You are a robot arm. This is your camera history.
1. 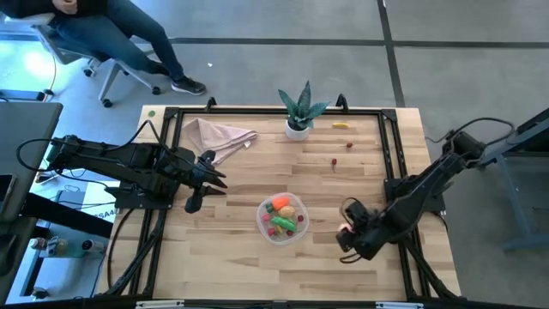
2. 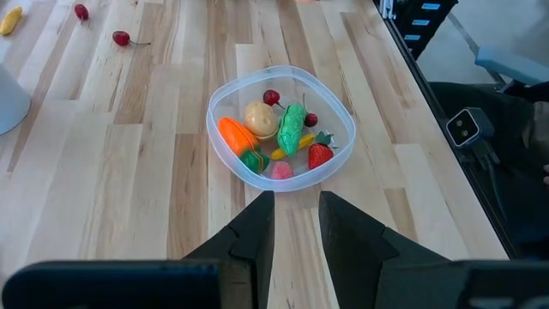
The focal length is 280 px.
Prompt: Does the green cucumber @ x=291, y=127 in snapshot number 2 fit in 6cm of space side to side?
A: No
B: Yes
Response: B: Yes

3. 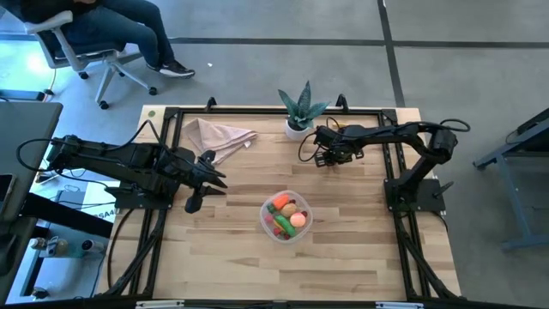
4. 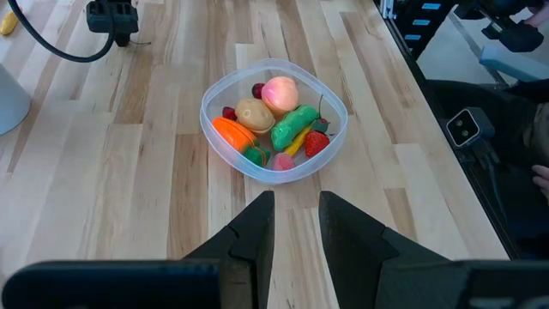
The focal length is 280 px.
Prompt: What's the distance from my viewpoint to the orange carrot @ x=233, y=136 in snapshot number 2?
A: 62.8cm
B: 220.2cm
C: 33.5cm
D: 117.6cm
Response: C: 33.5cm

